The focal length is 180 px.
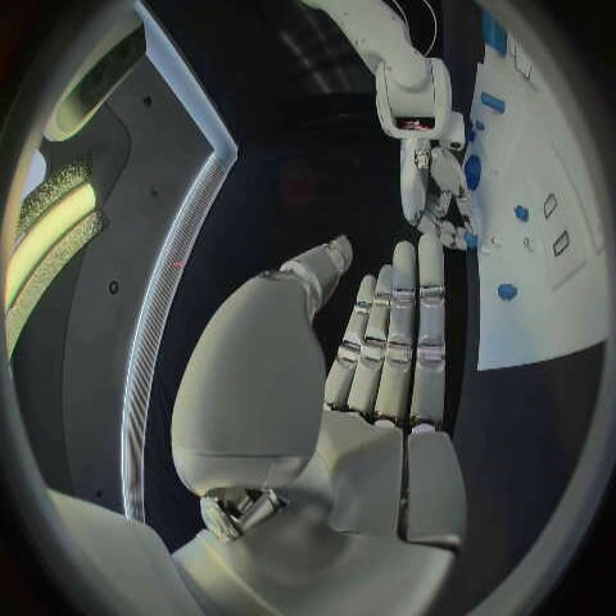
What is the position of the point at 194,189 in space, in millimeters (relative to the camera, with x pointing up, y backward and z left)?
(853, -1213, 1042)

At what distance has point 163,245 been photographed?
1.047 meters

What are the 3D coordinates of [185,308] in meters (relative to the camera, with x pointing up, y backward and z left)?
(-0.006, -0.967, 0.823)

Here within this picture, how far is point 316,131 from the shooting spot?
110.7 centimetres

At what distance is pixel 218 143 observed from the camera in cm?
133.7

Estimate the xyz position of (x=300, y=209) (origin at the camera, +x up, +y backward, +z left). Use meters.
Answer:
(0.430, -0.894, 0.052)

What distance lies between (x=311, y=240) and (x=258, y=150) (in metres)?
1.170

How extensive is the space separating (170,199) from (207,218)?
372mm

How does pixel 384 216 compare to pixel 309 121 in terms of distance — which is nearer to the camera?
pixel 384 216

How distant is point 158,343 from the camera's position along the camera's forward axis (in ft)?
3.004

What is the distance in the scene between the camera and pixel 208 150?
50.71 inches

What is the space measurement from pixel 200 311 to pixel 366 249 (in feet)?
3.099

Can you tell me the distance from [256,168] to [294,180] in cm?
50.0

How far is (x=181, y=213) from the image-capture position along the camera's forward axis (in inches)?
44.04

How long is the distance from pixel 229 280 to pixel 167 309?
1.905 ft

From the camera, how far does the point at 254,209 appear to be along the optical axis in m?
1.035

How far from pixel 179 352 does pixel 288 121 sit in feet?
5.729

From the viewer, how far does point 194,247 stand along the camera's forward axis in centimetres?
116.1

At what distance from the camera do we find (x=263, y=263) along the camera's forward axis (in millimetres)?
865

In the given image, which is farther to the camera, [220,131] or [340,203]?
[220,131]

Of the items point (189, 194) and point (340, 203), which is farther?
point (189, 194)
